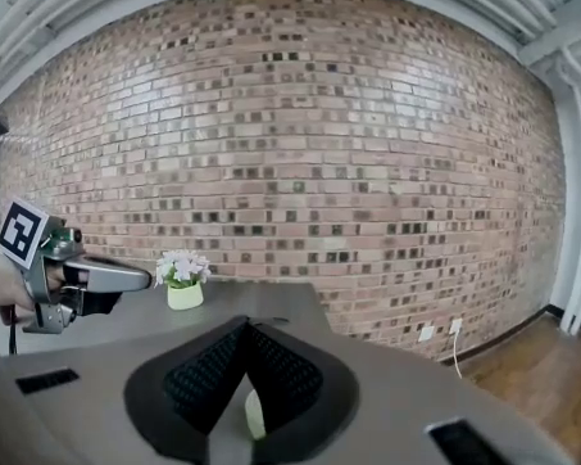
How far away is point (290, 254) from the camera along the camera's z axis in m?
0.843

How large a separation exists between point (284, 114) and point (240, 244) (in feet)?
1.923

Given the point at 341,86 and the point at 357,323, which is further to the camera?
the point at 357,323

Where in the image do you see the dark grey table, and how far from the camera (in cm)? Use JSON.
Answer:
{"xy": [278, 294], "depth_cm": 75.1}

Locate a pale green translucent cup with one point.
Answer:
(254, 412)

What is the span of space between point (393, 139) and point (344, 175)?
0.297 meters

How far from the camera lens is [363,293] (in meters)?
0.913

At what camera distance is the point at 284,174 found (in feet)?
2.558

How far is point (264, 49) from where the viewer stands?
2.203ft

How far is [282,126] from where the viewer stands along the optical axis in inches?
29.32

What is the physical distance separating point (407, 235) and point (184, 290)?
971 millimetres

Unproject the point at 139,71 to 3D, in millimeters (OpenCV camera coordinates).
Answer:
(-731, -838, 602)

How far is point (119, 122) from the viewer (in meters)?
0.641

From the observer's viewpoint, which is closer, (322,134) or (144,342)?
(144,342)

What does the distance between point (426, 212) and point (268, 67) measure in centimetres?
98.4

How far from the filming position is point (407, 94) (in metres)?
0.775

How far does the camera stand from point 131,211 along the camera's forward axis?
731mm

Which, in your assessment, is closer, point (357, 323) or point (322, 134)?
point (322, 134)

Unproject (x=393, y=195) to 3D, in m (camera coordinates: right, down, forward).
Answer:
(0.464, -0.156, 0.845)
